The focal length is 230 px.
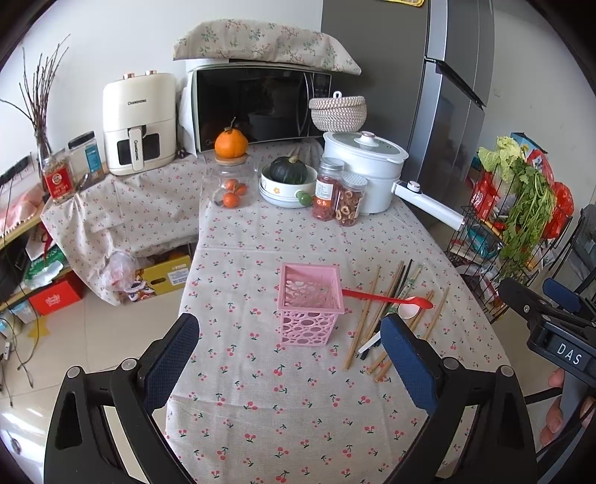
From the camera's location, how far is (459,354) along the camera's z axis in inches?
11.34

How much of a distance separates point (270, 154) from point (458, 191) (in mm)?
1233

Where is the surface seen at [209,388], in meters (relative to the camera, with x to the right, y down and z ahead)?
(-0.110, 0.183, 0.252)

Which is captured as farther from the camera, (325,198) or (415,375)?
(325,198)

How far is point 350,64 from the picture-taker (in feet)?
1.79

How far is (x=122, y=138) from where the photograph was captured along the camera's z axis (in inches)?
17.13

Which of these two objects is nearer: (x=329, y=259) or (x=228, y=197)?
(x=329, y=259)

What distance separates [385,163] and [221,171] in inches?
15.52

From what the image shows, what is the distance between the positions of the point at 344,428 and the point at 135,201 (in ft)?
2.35

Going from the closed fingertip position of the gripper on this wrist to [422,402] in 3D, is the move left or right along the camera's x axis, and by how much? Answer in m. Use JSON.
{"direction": "right", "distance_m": 0.049}

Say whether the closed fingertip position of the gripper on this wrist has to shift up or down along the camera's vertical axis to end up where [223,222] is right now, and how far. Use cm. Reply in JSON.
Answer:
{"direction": "up", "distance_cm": 10.3}

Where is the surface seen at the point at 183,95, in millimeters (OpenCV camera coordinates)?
(-311, -451, 492)

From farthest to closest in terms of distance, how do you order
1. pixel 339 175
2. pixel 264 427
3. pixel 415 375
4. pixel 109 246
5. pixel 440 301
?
pixel 109 246
pixel 339 175
pixel 440 301
pixel 264 427
pixel 415 375

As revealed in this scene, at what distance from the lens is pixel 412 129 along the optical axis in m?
0.62

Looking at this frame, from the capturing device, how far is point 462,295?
1.280 ft

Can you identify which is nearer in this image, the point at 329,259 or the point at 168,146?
the point at 329,259

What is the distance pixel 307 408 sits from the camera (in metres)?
0.24

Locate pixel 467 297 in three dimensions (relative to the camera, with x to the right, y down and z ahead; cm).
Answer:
(38.6, 10.1, 38.5)

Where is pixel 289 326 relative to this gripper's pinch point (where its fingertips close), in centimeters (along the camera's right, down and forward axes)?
(-0.2, 6.3, 15.5)

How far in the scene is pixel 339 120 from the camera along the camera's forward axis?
0.54 m

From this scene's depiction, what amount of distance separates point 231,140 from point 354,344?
49.0 cm

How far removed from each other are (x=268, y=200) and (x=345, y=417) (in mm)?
504

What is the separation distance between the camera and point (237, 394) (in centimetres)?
25.2

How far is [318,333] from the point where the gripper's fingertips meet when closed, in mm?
181

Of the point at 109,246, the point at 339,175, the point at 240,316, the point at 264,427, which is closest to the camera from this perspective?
the point at 264,427

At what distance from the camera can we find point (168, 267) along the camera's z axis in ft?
2.19

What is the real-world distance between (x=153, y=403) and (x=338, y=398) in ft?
0.88
